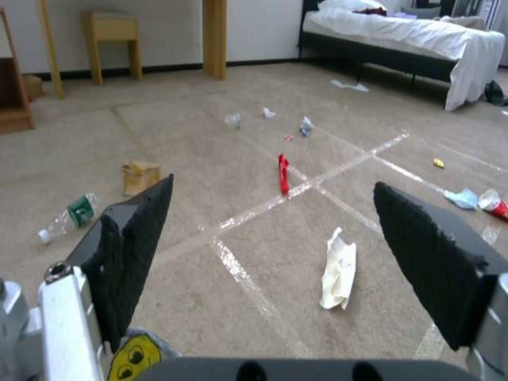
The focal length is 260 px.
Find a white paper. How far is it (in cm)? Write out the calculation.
Position in the image: (337, 278)
Edge pixels: (326, 267), (355, 271)
Size in the image = √((355 - 326)² + (271 - 267)²) = 29 px
Physical size ≈ 8.5 cm
Depth = focal length · physical size / size in the image = 260 · 8.5 / 29 = 76.2 cm
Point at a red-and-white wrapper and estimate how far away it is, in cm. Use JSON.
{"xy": [491, 202], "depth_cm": 114.4}
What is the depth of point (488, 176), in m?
1.423
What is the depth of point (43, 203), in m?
0.923
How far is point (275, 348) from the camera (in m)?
0.609
